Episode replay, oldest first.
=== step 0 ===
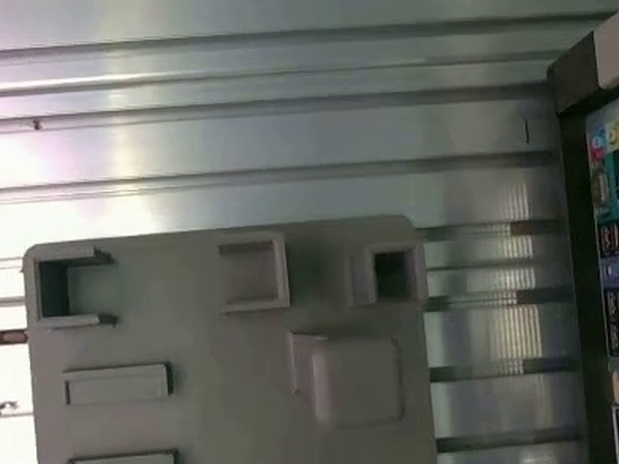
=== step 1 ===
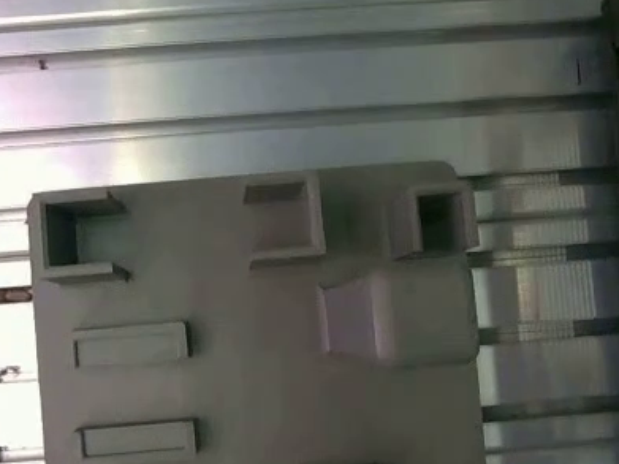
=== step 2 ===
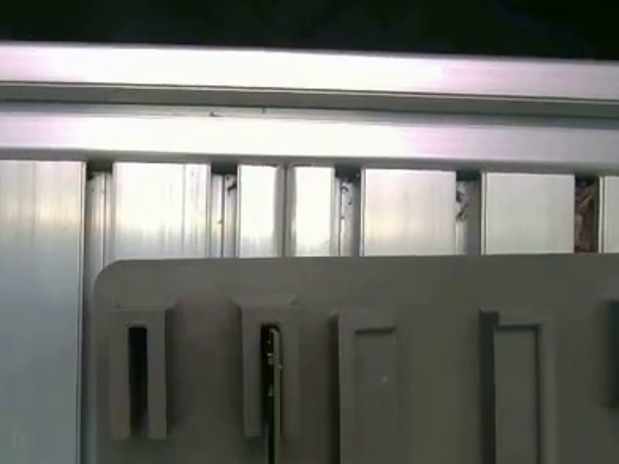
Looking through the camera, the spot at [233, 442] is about 7 in away.
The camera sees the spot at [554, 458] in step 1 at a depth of 13 in.
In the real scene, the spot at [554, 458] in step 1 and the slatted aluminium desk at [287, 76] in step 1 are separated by 9 in, point to point.
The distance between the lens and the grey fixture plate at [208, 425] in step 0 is 13 in.
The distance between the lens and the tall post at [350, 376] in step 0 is 8 in.
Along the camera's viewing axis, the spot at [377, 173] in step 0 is 15 in out.
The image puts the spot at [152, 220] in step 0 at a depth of 14 in.
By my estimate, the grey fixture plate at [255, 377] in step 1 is 12 in from the camera.
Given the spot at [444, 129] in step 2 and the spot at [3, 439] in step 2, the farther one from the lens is the spot at [444, 129] in step 2.
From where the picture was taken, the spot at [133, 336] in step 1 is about 11 in away.
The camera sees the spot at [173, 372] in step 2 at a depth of 7 in.
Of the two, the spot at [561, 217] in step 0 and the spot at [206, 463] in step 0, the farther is the spot at [561, 217] in step 0.
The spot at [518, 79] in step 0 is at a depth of 15 in.
